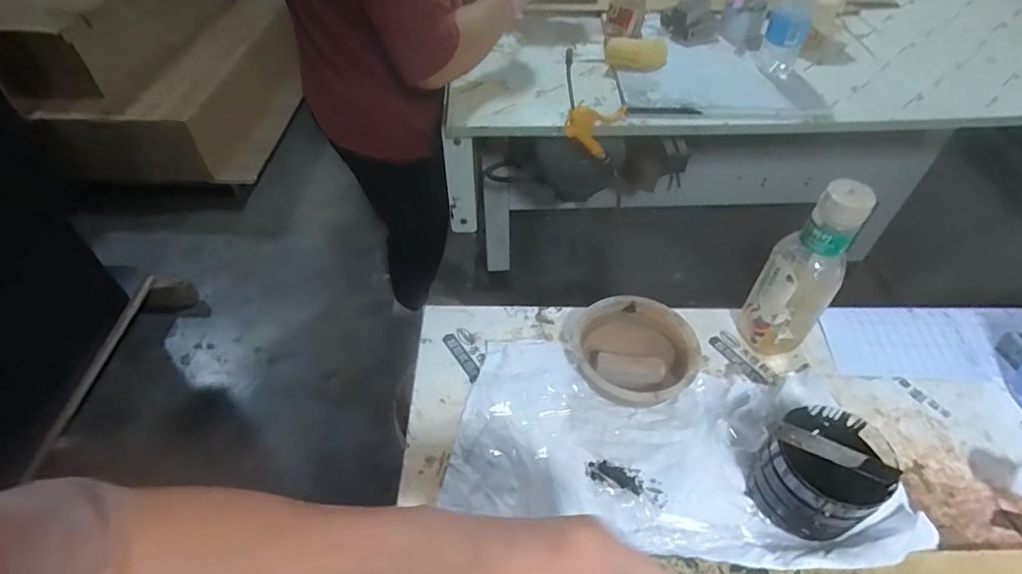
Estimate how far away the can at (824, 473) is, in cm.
45.1
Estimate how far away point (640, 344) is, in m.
0.54
